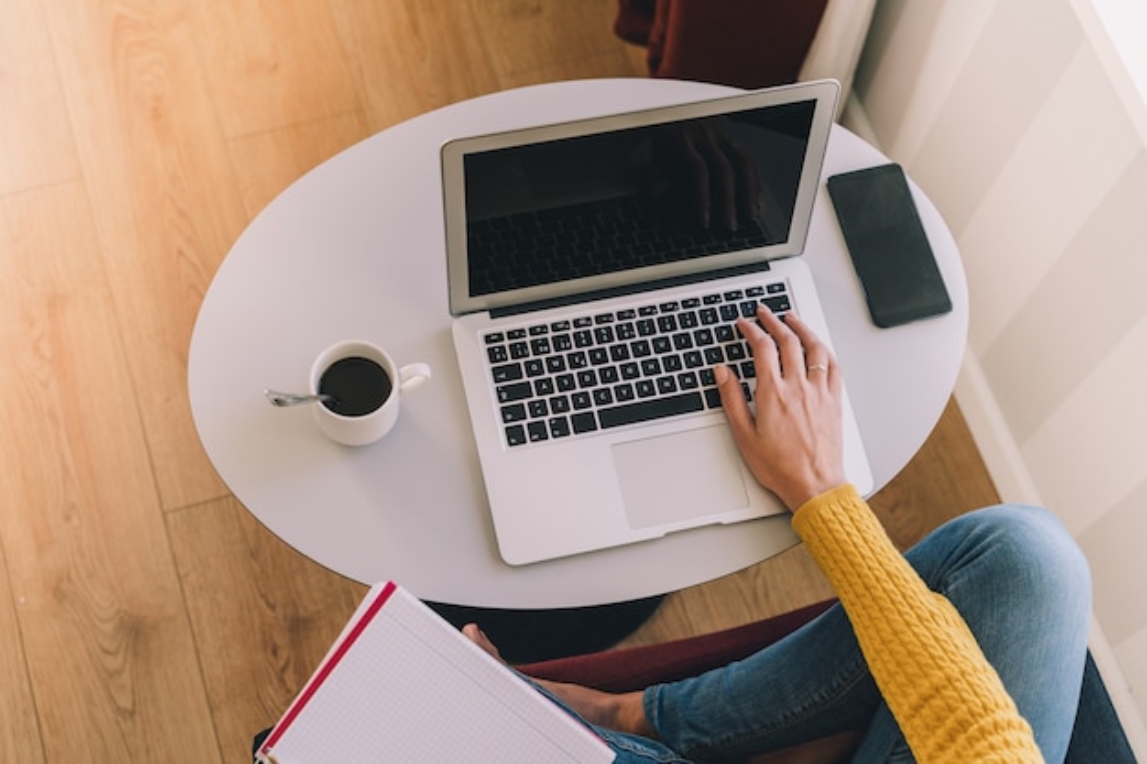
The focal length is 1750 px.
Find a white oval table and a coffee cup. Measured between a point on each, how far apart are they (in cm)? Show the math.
White oval table: pixel (431, 453), depth ≈ 145.8 cm
Coffee cup: pixel (360, 391), depth ≈ 142.7 cm
Offset in the image plane ≈ 7.6 cm
Depth offset = 145.8 − 142.7 = 3.1 cm
Distance = √(offset in the image plane² + depth offset²) = √(7.6² + 3.1²) = 8.2 cm
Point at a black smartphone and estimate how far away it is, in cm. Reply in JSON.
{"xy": [887, 246], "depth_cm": 156.1}
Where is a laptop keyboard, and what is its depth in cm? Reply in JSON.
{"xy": [623, 363], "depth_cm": 147.3}
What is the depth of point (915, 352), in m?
1.53
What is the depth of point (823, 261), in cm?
155.0
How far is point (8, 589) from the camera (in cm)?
188.3
